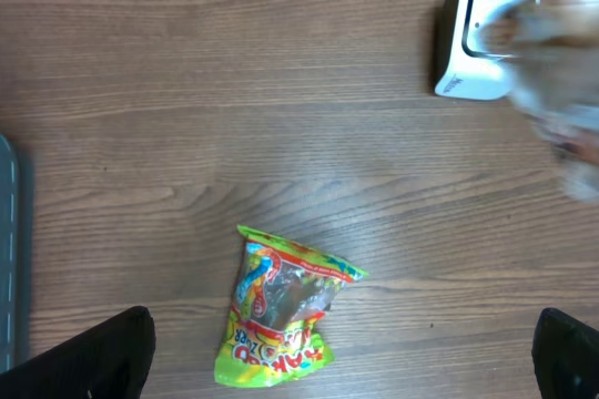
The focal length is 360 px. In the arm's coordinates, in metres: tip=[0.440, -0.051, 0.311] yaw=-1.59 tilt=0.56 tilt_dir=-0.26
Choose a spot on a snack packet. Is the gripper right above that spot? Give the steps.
Snack packet: pixel (294, 277)
Going straight down, the gripper lands at: (297, 254)
Error right in the image ≈ -0.003 m
Error up in the image ≈ -0.022 m
Image right, in the arm's axes = (cos(yaw), sin(yaw)) = (cos(-1.59), sin(-1.59)) = (-0.019, -1.000)
Image up, in the arm's axes = (-sin(yaw), cos(yaw)) = (1.000, -0.019)
Move = error right × image right + error up × image up = -0.003 × (-0.019, -1.000) + (-0.022) × (1.000, -0.019) = (-0.022, 0.003) m
Goal = tip + move = (0.440, -0.051) + (-0.022, 0.003) = (0.418, -0.048) m
Length of the move = √((-0.022)² + 0.003²) = 0.022 m
Lined up (within 0.02 m)? 0.022 ≥ 0.02, so no
